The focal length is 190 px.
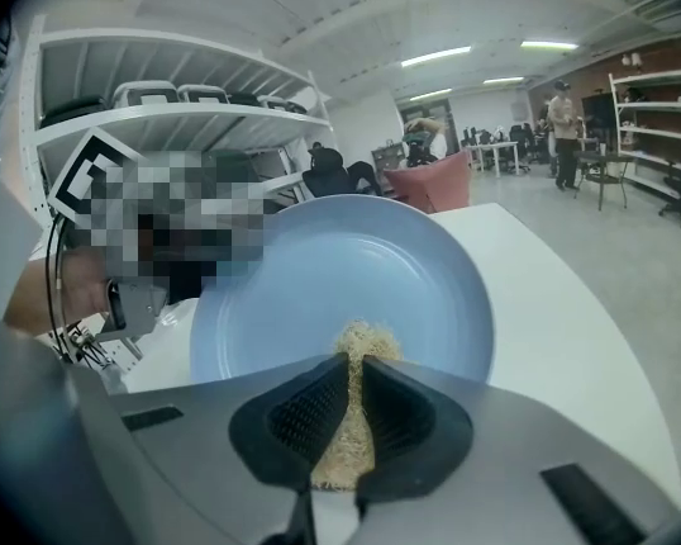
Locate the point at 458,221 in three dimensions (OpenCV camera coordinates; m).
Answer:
(0.251, -0.109, 0.354)

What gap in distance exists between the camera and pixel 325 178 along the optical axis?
1.158 metres

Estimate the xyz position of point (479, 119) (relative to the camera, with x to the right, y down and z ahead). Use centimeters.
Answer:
(365.4, -411.8, 349.5)

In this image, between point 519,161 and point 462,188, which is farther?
point 519,161

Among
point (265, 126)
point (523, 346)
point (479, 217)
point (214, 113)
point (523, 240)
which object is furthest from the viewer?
point (265, 126)

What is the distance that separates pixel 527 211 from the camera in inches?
63.77

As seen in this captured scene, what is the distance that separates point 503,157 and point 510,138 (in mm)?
532

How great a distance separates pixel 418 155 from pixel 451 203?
46.1 cm

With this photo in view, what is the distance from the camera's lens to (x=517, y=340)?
0.135 meters

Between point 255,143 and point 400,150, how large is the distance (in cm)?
407.6

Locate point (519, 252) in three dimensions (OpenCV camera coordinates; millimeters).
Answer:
(262, -27, 212)

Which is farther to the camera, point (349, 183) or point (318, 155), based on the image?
point (349, 183)

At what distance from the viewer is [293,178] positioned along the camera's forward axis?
104.8cm

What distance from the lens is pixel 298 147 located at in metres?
1.717

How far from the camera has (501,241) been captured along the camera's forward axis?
24.9 cm

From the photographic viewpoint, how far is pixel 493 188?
256.7 cm

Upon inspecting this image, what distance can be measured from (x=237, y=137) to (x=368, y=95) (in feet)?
14.593

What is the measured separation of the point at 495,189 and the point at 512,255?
3.578 metres

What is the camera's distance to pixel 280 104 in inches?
44.12

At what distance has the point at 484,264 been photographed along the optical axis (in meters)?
0.230

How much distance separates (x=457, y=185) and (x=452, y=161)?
0.198 metres

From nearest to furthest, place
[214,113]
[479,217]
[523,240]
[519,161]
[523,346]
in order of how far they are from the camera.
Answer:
1. [523,346]
2. [523,240]
3. [479,217]
4. [214,113]
5. [519,161]

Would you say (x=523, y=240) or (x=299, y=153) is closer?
(x=523, y=240)
